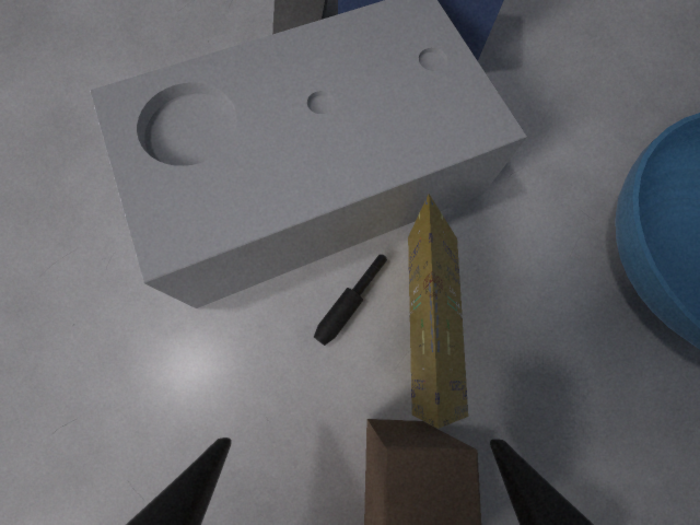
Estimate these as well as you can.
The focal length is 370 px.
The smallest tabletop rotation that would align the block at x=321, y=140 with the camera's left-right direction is 23 deg.
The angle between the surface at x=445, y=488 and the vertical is 90 deg.
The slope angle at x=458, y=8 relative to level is 90 deg.
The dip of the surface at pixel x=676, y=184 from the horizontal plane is 34 deg.
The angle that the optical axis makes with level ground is 73 deg.
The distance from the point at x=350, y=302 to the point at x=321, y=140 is 9.1 centimeters.
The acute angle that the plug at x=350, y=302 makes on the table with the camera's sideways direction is 53 deg.
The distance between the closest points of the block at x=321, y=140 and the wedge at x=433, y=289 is 0.8 centimeters.
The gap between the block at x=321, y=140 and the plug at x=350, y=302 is 1.3 centimeters.
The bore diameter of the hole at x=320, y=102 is 1.5 centimeters.
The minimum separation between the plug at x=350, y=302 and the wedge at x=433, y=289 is 1.4 centimeters.
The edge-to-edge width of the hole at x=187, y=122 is 5.0 centimeters.
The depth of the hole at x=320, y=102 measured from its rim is 0.3 centimeters.
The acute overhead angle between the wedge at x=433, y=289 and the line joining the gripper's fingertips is 88 deg.
